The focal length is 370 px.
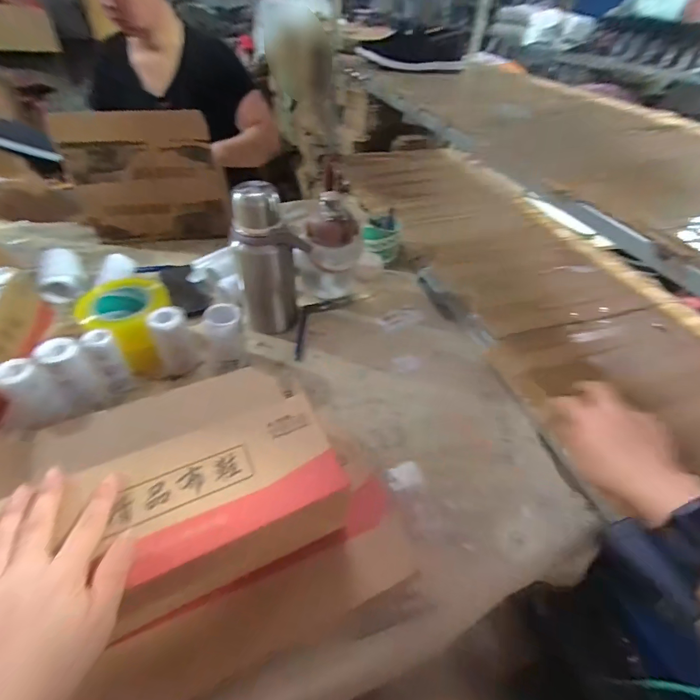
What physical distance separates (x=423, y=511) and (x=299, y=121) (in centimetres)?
238.7

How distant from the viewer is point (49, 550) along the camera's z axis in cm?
25.7

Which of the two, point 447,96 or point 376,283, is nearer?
point 376,283

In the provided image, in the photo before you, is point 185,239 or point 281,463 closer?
point 281,463

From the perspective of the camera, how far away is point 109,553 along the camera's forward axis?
0.26 meters

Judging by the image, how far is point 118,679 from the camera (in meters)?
0.32

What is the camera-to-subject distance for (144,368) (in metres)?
0.56

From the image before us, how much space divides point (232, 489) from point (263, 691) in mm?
213

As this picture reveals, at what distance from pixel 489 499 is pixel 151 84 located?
1401 millimetres

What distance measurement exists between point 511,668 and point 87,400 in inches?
31.22

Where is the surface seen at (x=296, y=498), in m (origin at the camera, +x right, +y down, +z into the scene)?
(-0.047, 0.128, 0.318)

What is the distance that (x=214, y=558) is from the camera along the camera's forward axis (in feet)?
1.22

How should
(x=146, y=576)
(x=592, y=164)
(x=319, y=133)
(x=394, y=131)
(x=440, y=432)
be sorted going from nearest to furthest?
(x=146, y=576), (x=440, y=432), (x=592, y=164), (x=394, y=131), (x=319, y=133)

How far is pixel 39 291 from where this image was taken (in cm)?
62.5

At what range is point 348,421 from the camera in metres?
0.55

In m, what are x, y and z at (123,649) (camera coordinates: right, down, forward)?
(-0.199, 0.263, 0.322)

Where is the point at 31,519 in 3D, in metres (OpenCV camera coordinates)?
(-0.236, 0.126, 0.272)

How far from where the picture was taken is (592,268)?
3.034 feet

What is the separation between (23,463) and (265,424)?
1.119 ft

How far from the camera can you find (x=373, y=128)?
1.51 meters

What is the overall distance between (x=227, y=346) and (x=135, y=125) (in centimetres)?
90.7

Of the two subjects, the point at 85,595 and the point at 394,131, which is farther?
the point at 394,131

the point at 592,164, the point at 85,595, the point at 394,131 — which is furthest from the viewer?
the point at 394,131
